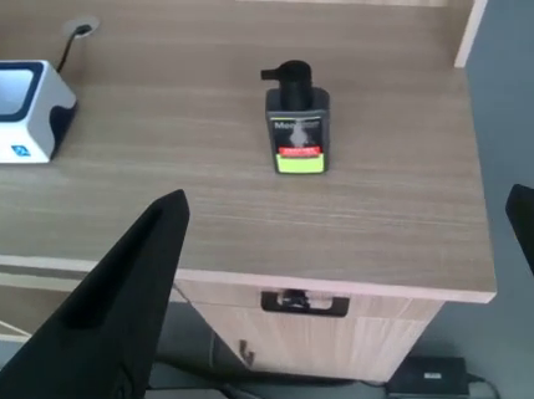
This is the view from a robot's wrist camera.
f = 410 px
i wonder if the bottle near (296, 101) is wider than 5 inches no
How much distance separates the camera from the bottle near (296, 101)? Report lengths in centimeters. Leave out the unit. 39.1
